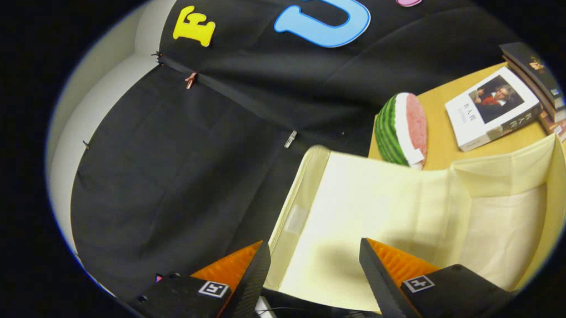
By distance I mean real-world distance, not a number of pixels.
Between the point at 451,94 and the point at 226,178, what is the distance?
95.1 cm

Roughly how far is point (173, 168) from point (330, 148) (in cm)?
80.7

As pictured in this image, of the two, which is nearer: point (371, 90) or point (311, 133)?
point (371, 90)

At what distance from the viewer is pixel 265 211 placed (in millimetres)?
803

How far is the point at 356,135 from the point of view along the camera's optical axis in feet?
2.860

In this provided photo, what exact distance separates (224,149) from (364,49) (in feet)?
2.452

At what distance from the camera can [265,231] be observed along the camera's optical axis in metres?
0.773

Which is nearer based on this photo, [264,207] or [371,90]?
[371,90]

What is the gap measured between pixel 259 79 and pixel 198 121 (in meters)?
0.357

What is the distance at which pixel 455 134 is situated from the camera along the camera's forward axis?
0.280 m

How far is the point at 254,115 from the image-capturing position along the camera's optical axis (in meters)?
0.901

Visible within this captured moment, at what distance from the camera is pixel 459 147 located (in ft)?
0.862

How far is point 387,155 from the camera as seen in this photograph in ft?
1.413

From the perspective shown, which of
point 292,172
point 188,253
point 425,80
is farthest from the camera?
point 292,172

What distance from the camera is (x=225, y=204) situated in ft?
2.470

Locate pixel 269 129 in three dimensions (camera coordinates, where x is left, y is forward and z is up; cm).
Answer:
(7.4, 92.1, 17.5)

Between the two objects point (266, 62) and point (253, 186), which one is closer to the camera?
point (266, 62)

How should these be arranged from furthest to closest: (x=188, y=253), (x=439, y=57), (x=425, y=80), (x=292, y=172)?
1. (x=292, y=172)
2. (x=188, y=253)
3. (x=425, y=80)
4. (x=439, y=57)

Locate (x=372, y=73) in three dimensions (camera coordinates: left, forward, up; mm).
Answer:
(-328, 572, 392)

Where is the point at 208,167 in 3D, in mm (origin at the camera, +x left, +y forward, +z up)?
(337, 766, -37)

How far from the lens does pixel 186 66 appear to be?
2.522ft

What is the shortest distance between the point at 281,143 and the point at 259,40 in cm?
58.6

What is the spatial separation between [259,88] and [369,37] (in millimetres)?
553
